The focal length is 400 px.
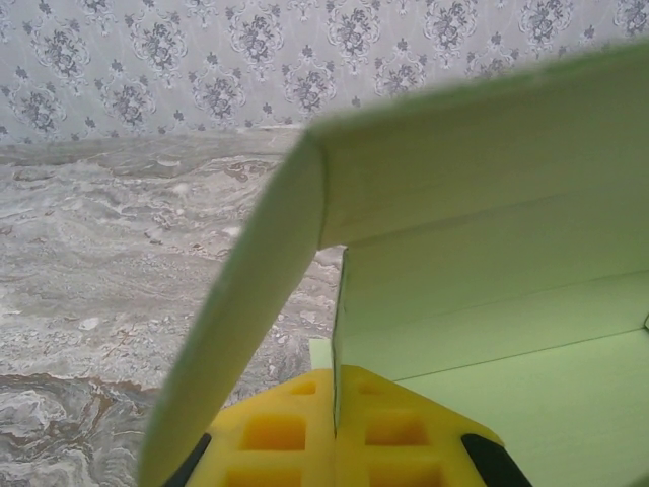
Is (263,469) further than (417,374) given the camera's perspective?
No

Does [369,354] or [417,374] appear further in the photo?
[417,374]

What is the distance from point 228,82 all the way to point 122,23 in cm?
13.2

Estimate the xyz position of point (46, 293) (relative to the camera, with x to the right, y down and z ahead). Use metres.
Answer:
(-0.181, 0.032, 0.251)

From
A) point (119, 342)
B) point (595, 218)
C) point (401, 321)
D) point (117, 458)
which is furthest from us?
point (119, 342)

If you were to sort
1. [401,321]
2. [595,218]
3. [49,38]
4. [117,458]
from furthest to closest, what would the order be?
[49,38] → [117,458] → [401,321] → [595,218]

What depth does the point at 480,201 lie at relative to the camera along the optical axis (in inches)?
2.72

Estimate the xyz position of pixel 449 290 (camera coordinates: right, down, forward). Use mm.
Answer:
(33, 13, 108)

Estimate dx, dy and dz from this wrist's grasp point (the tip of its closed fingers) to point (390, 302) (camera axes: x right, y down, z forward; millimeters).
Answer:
(15, -19, 14)

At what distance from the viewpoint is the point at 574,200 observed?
7.7 centimetres

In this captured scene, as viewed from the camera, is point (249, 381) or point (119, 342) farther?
point (119, 342)

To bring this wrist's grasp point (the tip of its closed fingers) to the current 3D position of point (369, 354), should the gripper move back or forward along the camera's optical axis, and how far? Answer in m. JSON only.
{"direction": "forward", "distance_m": 0.048}

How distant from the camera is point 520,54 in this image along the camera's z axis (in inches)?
19.53

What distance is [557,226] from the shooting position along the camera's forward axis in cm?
8.6

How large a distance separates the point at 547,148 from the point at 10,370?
0.26 meters

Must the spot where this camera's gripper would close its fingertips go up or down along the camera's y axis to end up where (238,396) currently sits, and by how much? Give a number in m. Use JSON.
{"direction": "down", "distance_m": 0.035}

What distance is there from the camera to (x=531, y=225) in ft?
0.27

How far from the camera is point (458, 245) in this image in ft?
0.28

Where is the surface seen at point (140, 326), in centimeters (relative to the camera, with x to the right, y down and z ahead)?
(-10.6, 4.6, 22.3)

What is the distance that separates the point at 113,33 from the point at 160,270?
35.9cm

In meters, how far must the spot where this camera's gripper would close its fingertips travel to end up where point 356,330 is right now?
0.03

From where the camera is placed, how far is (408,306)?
0.11 m

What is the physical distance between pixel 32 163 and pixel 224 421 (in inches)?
20.04

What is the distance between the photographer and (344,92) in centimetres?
51.2

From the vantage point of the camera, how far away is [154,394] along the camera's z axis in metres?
0.18

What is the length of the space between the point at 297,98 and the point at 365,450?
19.93 inches

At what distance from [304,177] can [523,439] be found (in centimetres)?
14.5
